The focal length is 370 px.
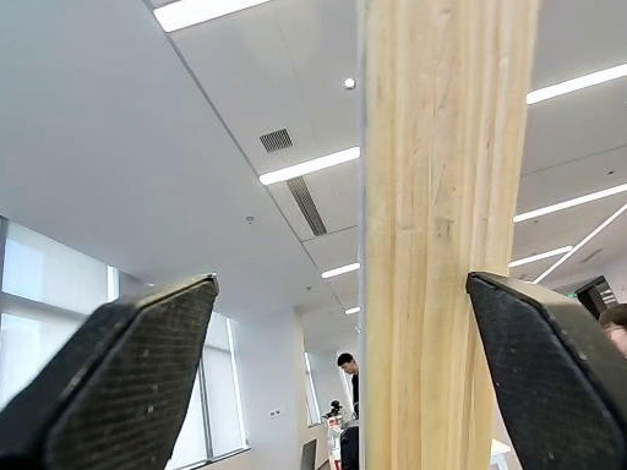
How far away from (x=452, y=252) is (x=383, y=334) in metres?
0.03

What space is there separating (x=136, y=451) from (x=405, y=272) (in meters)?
0.07

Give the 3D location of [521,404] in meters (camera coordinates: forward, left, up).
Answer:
(0.069, -0.041, -0.033)

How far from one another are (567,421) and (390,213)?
2.42 inches

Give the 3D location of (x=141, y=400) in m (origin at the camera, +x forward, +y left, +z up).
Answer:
(0.064, 0.029, -0.028)

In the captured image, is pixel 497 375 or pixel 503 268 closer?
pixel 497 375

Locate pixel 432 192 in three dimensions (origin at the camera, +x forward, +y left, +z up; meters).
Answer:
(0.104, -0.034, 0.012)

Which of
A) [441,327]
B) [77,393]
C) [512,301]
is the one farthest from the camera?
[441,327]

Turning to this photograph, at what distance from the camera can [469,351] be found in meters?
0.10

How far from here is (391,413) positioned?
0.11 meters

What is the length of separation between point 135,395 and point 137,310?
0.047 feet

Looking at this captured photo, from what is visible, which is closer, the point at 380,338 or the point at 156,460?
the point at 156,460

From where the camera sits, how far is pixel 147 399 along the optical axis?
6.6 centimetres

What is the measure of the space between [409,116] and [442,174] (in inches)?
0.71

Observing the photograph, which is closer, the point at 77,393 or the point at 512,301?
the point at 77,393

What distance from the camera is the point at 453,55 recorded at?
0.10m

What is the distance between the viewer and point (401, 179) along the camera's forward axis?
0.337ft

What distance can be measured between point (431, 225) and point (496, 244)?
22 mm

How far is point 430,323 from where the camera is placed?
103 millimetres

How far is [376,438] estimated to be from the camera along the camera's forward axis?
0.350ft

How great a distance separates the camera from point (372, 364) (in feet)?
0.35

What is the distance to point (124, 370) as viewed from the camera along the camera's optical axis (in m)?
0.06

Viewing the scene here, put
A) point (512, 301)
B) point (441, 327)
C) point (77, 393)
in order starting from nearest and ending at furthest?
point (77, 393), point (512, 301), point (441, 327)
